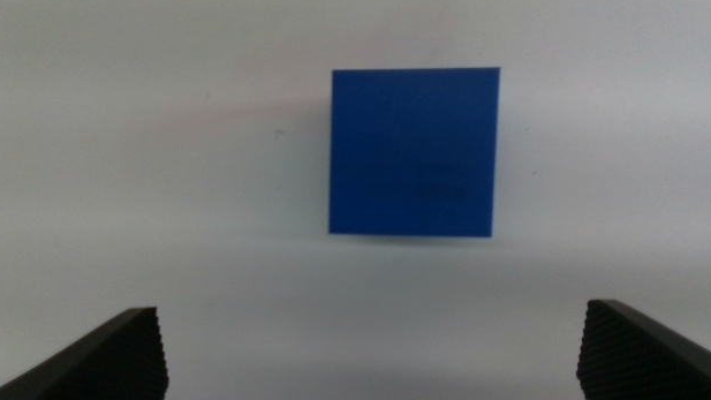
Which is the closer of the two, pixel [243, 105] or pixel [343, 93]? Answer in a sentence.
Of pixel [343, 93] and pixel [243, 105], the one nearer the lens is pixel [343, 93].

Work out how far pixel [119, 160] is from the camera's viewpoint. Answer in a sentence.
From the viewpoint of this photo, pixel [119, 160] is 0.219m away.

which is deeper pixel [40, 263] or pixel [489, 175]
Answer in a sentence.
Looking at pixel [40, 263] and pixel [489, 175], the one further back is pixel [40, 263].

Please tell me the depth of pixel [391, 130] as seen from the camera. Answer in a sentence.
As far as I can tell, pixel [391, 130] is 0.156m from the camera.

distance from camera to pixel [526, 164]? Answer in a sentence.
From where the picture was taken, pixel [526, 164] is about 0.201m away.

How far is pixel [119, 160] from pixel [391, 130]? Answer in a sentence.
A string stretched from pixel [119, 160] to pixel [391, 130] would measure 0.127m.

